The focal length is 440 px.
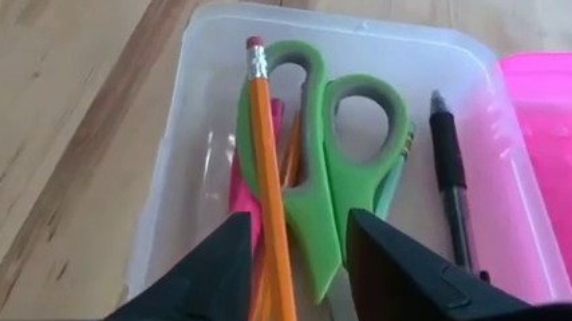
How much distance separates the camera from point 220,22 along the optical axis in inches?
7.56

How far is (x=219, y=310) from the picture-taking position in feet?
0.205

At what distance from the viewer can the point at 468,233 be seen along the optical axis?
17.8cm

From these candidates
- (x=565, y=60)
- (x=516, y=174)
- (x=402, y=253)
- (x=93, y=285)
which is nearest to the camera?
(x=402, y=253)

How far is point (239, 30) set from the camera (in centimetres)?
19.4

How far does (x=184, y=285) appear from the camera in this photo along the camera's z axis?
6.6cm

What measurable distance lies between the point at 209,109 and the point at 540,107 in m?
0.166

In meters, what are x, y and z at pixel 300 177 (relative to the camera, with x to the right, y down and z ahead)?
(0.005, 0.006, 0.166)

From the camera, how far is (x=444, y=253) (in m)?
0.178

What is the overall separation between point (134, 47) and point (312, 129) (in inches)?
3.99

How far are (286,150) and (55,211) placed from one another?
9.2cm

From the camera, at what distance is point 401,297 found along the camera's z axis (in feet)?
0.239

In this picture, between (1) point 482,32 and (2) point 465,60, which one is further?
(1) point 482,32

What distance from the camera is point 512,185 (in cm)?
17.5

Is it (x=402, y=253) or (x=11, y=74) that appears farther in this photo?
(x=11, y=74)

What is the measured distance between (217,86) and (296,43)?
43 millimetres

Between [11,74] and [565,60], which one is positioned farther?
[565,60]

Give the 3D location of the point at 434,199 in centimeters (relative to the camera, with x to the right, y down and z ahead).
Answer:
(6.3, 1.7, 19.1)

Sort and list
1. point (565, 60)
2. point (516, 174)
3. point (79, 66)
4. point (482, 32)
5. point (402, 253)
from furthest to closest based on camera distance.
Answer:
1. point (482, 32)
2. point (565, 60)
3. point (79, 66)
4. point (516, 174)
5. point (402, 253)

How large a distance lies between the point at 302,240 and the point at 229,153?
5.2 cm

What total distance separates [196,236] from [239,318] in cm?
8.8

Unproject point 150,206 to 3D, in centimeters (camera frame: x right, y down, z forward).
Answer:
(-5.3, 1.8, 16.6)

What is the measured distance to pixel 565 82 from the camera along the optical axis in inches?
8.81
